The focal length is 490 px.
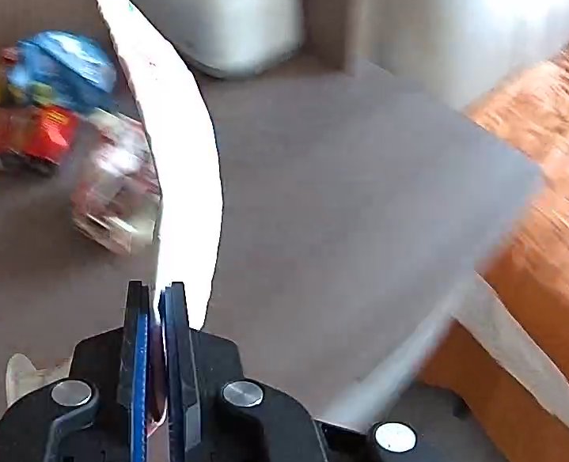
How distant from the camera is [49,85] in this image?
0.339 meters

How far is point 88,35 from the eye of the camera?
0.461 meters

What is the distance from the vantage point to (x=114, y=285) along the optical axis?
11.08 inches

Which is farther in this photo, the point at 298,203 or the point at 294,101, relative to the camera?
the point at 294,101

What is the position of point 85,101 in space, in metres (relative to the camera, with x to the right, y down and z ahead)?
(-0.156, -0.103, 0.353)

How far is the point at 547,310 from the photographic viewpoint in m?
0.631

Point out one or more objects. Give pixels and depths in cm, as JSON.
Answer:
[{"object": "white paper bag", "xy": [182, 152], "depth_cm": 12.6}]

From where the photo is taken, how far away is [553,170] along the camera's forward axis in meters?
0.759

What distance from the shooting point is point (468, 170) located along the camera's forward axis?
36.4 cm

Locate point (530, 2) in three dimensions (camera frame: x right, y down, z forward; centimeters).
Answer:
(47.3, -38.0, 72.8)

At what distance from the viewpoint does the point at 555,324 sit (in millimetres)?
622

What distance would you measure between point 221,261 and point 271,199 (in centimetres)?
6.1

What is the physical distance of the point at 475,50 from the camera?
648mm

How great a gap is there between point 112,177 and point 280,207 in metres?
0.115

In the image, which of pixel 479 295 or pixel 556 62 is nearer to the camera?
pixel 479 295

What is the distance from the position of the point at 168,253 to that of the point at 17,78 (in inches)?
11.53

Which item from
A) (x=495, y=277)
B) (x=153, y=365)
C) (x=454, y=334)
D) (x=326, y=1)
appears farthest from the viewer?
(x=454, y=334)

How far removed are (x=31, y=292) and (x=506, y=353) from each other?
677 mm
